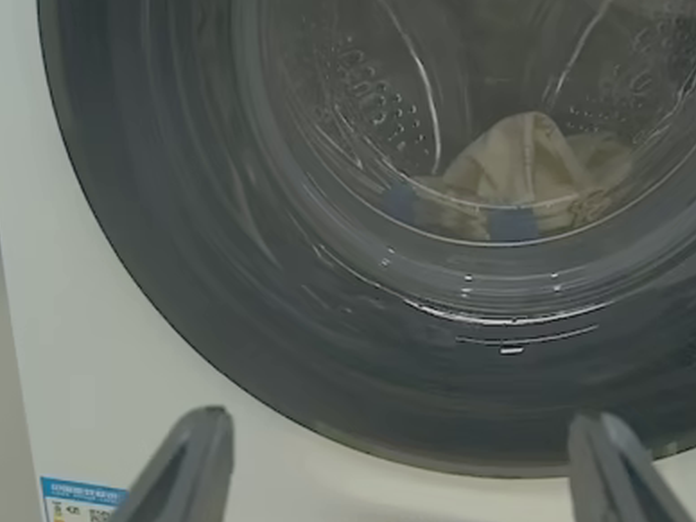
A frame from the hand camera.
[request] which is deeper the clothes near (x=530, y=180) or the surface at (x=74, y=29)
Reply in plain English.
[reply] Between the clothes near (x=530, y=180) and the surface at (x=74, y=29), the one lying at greater depth is the clothes near (x=530, y=180).
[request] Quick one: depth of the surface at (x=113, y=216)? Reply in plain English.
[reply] The distance between the lens and the surface at (x=113, y=216) is 48.5 cm.
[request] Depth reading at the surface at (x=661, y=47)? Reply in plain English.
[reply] The distance from the camera to the surface at (x=661, y=47) is 46.9 cm.
